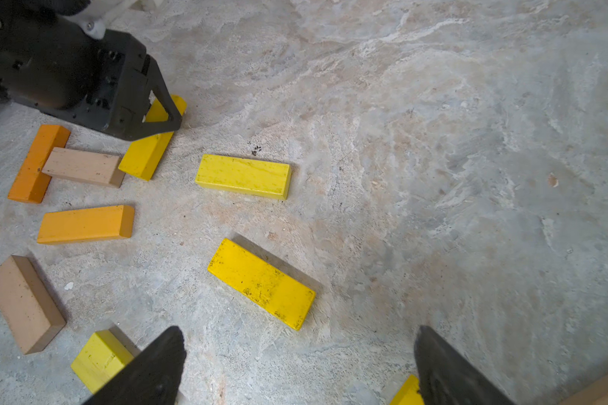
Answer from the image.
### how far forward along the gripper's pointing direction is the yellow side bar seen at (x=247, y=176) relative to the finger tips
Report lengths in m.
The yellow side bar seen at (x=247, y=176): 0.161 metres.

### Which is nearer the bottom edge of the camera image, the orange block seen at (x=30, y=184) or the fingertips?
The fingertips are nearer the bottom of the camera image than the orange block seen at (x=30, y=184).

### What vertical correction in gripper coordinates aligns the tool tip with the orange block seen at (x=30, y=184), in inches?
For the arm to point straight at the orange block seen at (x=30, y=184), its up/down shift in the gripper frame is 1.2 inches down.

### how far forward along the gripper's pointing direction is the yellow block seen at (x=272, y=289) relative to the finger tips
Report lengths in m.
The yellow block seen at (x=272, y=289): 0.089 metres.

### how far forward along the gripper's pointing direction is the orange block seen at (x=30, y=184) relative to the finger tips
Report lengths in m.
The orange block seen at (x=30, y=184): 0.192 metres.

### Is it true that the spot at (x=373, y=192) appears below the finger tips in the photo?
No.

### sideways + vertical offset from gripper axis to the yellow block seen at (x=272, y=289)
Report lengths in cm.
The alignment correction needed for the yellow block seen at (x=272, y=289) in the end effector's frame is 2.0 centimetres left and 7.1 centimetres down.

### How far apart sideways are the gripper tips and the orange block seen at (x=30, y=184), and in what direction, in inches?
Estimate: 11.7 inches left.

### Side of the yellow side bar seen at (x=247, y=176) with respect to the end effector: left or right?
It's left for the yellow side bar seen at (x=247, y=176).

